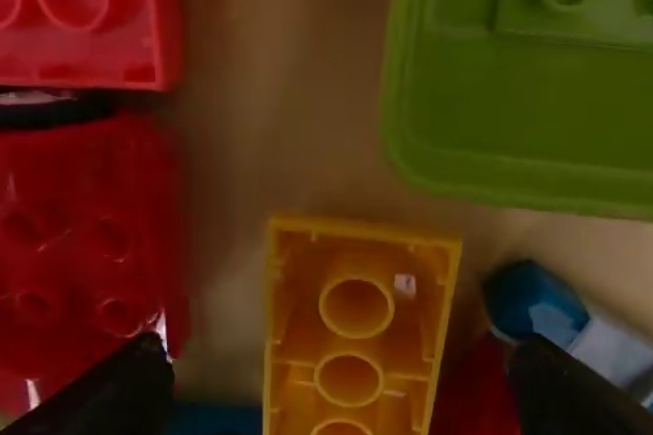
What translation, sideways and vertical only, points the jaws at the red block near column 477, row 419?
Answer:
Right 2.7 centimeters; down 1.5 centimeters
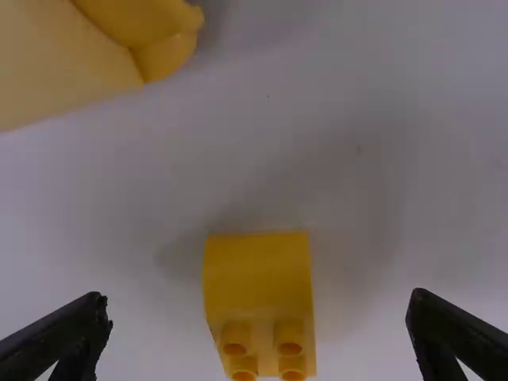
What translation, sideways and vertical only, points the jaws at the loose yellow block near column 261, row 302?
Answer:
Right 0.1 centimeters; up 1.0 centimeters
